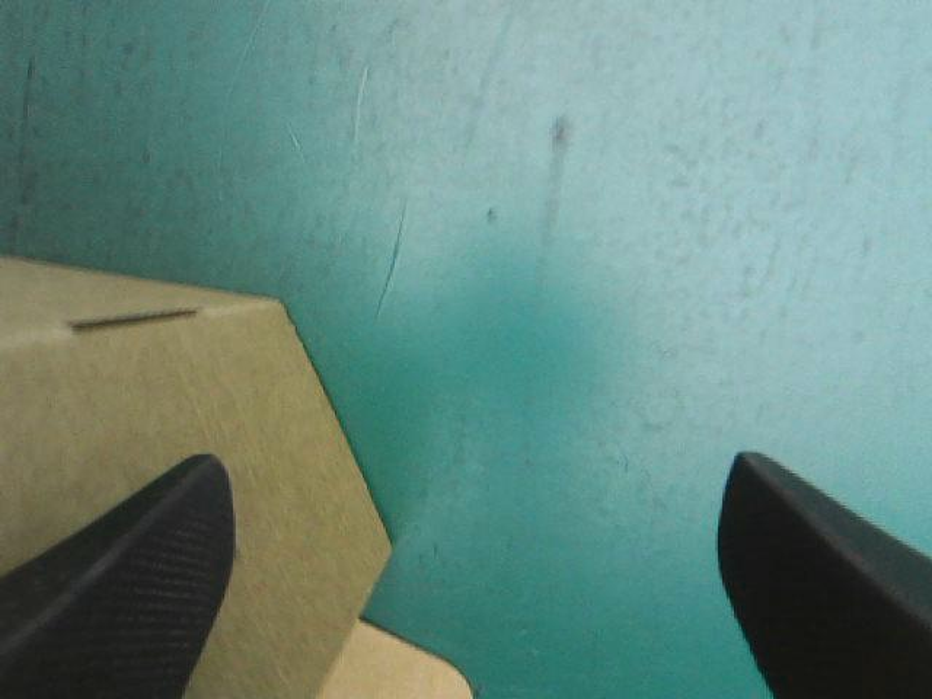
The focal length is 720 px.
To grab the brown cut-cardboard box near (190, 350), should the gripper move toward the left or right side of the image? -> left
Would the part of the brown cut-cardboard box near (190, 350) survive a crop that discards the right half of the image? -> yes
